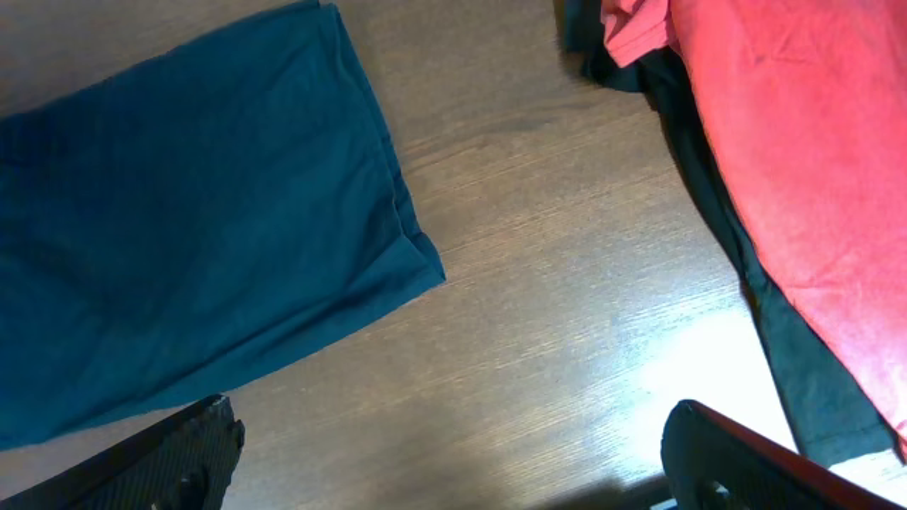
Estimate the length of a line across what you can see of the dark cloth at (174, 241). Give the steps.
True size ≈ 29.3 cm
Opposite edges: (110, 79), (233, 387)
Size in pixels = √((233 - 110)² + (387 - 79)²) = 332 px
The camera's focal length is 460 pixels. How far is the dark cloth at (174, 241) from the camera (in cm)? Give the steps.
Distance from the camera = focal length · true size / size in pixels = 460 · 29.3 / 332 = 40.6 cm
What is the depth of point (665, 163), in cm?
39.4
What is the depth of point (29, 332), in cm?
37.5
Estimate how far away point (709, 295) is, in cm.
38.7
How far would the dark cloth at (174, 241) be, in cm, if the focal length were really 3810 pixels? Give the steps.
Distance from the camera = focal length · true size / size in pixels = 3810 · 29.3 / 332 = 336.2 cm
